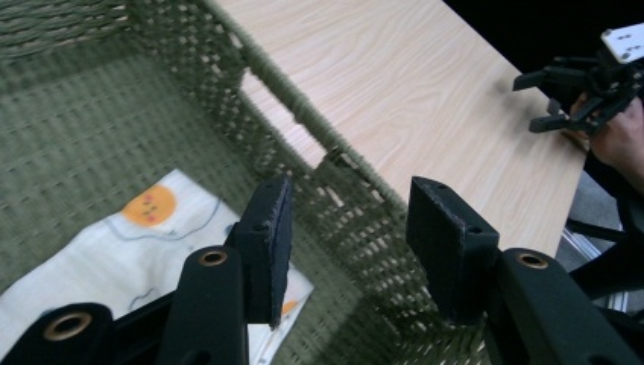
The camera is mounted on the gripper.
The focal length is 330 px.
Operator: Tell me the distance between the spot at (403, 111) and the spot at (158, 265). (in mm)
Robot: Close to 319 millimeters.
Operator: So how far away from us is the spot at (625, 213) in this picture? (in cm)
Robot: Somewhere near 48.7 centimeters.
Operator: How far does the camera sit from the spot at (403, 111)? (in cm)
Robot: I'd estimate 41.1 centimeters.
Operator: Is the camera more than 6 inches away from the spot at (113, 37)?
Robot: yep
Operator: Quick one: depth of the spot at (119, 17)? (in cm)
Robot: 29.3 centimeters.
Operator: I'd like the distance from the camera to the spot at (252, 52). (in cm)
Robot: Approximately 20.0 centimeters.
